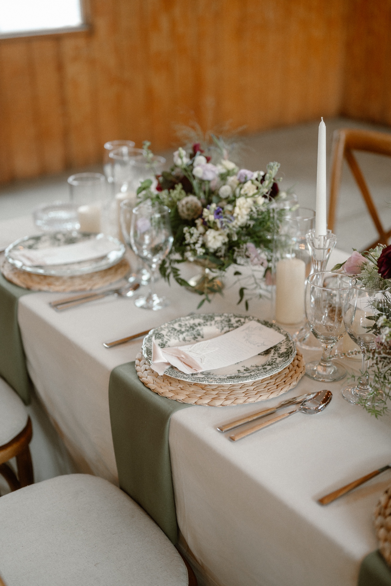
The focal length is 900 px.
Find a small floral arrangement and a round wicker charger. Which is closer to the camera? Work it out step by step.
Small floral arrangement: at (215, 211), depth ≈ 187.2 cm
Round wicker charger: at (221, 389), depth ≈ 157.0 cm
Depths: 157.0 < 187.2
Answer: round wicker charger
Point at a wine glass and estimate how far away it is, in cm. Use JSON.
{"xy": [363, 338], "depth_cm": 150.7}
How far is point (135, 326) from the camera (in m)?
1.835
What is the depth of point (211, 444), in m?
1.459
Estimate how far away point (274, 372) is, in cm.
158.3
